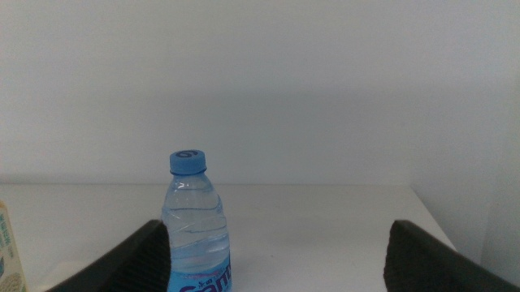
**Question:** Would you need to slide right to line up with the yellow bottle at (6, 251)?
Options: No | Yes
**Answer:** No

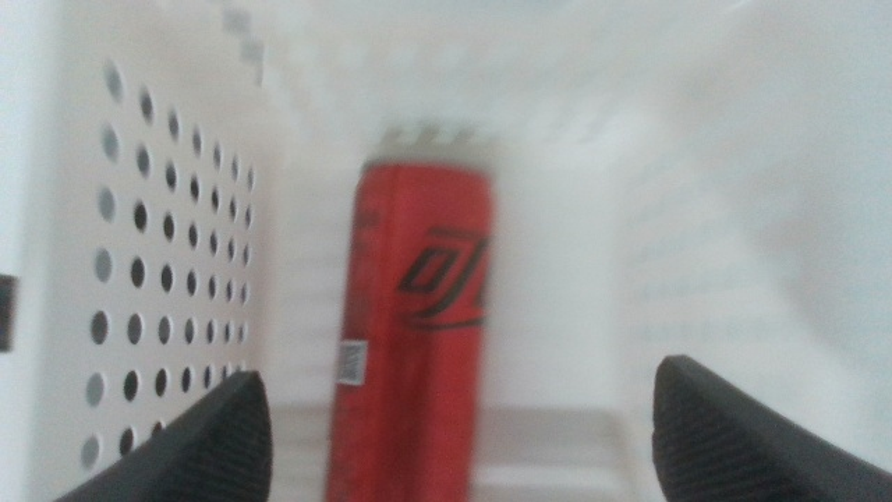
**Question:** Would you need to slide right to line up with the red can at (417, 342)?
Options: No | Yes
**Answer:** No

